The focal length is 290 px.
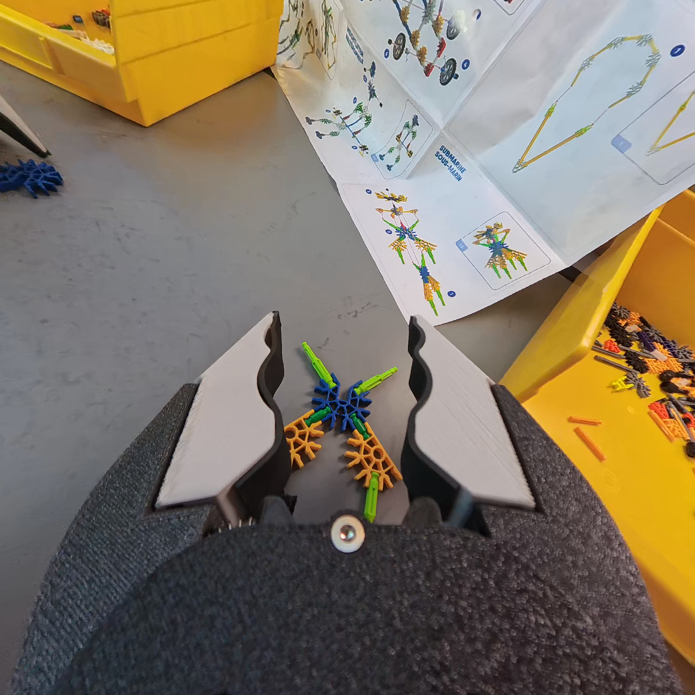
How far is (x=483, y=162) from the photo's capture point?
0.930ft

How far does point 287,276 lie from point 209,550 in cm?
20.2

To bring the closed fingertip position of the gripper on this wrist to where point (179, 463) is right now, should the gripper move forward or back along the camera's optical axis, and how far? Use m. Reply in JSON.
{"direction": "back", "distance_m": 0.085}

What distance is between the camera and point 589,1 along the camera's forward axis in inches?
8.46

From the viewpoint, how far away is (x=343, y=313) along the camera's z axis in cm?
22.3

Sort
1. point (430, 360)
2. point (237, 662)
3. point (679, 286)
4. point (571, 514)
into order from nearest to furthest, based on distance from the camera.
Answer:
1. point (237, 662)
2. point (571, 514)
3. point (430, 360)
4. point (679, 286)

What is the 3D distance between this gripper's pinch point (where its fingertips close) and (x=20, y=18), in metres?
0.359

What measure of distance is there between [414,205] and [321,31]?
283 mm

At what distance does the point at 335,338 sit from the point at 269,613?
0.173 meters

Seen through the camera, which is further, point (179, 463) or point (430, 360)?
point (430, 360)

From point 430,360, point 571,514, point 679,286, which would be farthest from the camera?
point 679,286

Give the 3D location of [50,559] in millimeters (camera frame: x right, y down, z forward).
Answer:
(-123, 88, 121)

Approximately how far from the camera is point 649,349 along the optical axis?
0.912ft

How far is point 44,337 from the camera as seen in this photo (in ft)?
0.539

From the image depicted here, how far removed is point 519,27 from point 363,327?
0.906ft

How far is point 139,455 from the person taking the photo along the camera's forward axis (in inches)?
2.71

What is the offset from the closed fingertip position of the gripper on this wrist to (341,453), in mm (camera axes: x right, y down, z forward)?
(-4, 76, 18)

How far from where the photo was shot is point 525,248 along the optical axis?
251mm

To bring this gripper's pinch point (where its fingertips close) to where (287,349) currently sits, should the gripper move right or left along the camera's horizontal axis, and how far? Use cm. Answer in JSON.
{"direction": "left", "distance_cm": 4.1}

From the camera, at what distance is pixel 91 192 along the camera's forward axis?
0.735 ft

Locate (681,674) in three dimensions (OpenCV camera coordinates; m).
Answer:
(0.176, 0.172, 0.154)

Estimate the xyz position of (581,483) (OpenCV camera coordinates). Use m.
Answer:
(0.052, 0.030, 0.064)

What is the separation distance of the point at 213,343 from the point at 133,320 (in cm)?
5.0

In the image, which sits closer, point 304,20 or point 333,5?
point 333,5

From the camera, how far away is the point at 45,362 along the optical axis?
15.8 cm

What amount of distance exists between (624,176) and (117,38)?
388mm
